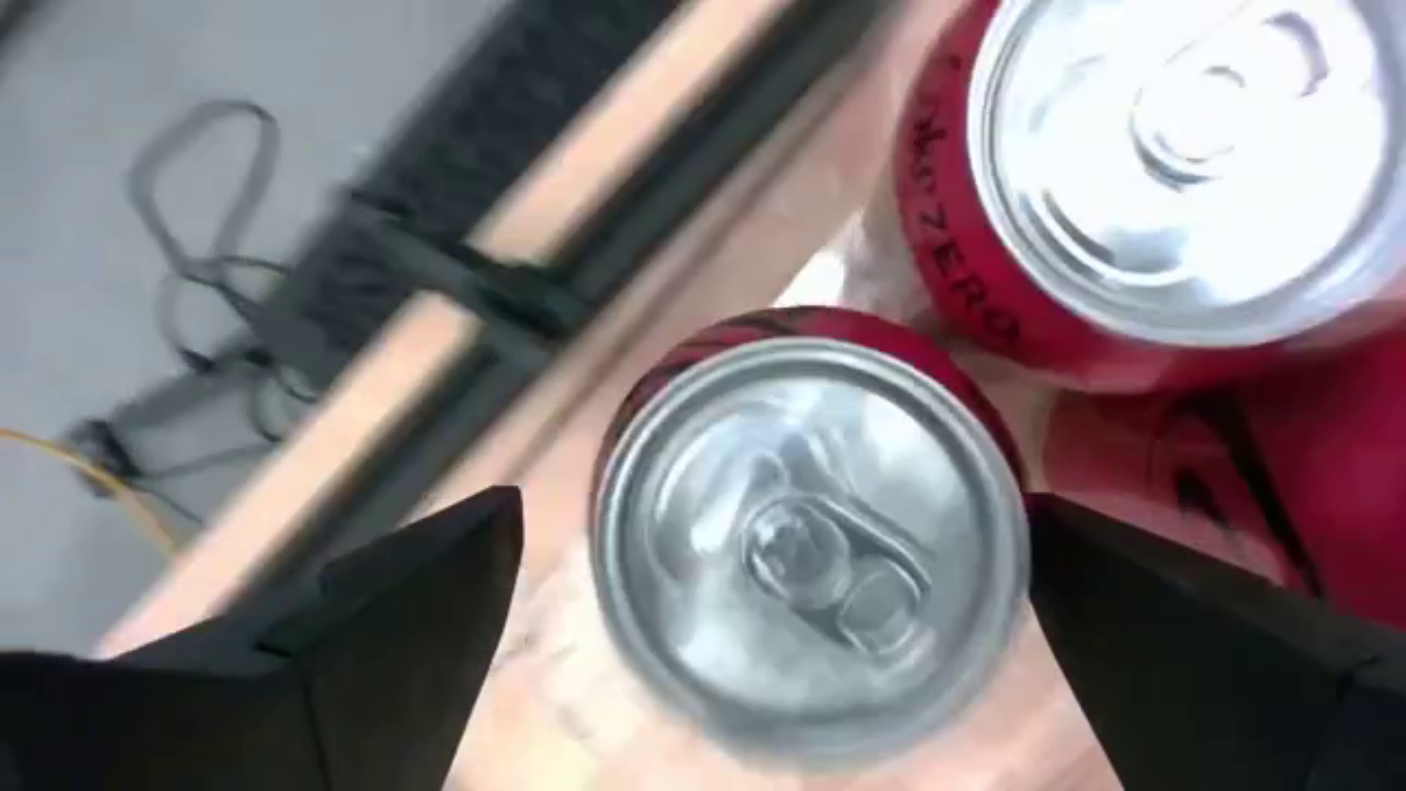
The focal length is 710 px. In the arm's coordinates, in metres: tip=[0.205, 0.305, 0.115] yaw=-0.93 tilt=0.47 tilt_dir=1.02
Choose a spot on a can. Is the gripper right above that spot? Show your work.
Can: at (813, 541)
Where the gripper would land: (775, 528)
Gap right in the image ≈ 0.007 m
Gap up in the image ≈ 0.001 m
Image right, in the arm's axes = (cos(yaw), sin(yaw)) = (cos(-0.93), sin(-0.93)) = (0.598, -0.802)
Image up, in the arm's axes = (-sin(yaw), cos(yaw)) = (0.802, 0.598)
Move = gap right × image right + gap up × image up = 0.007 × (0.598, -0.802) + 0.001 × (0.802, 0.598) = (0.005, -0.005) m
Target = tip + move = (0.205, 0.305) + (0.005, -0.005) = (0.210, 0.300) m
Length of the move = √(0.005² + (-0.005)²) = 0.007 m
Lined up (within 0.02 m)? 0.007 < 0.02, so yes
